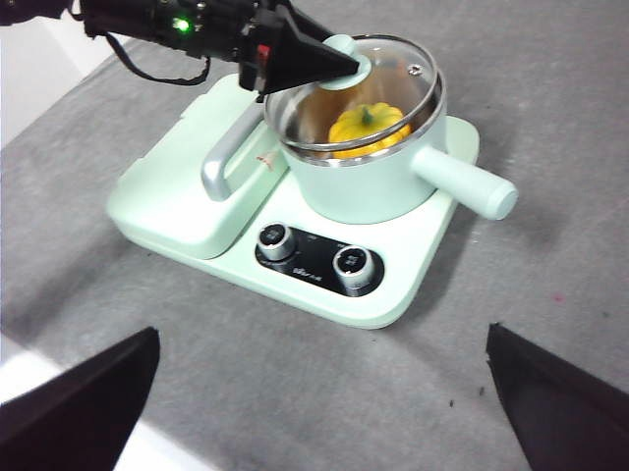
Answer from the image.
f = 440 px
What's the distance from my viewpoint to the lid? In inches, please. 15.7
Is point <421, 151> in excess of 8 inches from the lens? yes
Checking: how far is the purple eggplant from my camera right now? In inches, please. not found
